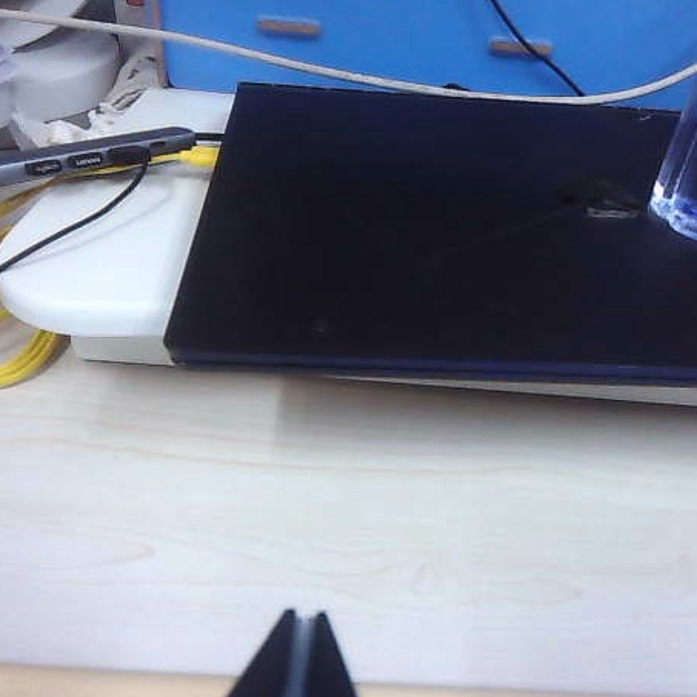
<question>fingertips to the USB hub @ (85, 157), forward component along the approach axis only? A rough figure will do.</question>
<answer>Approx. 27 cm.</answer>
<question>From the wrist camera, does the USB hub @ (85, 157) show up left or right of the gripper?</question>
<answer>The answer is left.</answer>
